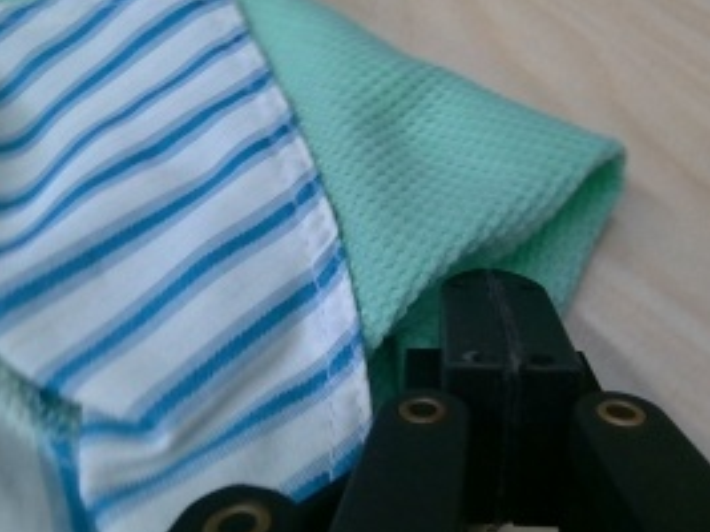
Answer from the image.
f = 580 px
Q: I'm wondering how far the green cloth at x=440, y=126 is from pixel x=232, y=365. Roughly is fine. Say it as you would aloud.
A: six centimetres
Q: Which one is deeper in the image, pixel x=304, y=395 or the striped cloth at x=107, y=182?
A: the striped cloth at x=107, y=182
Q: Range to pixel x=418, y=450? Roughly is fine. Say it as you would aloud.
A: six centimetres
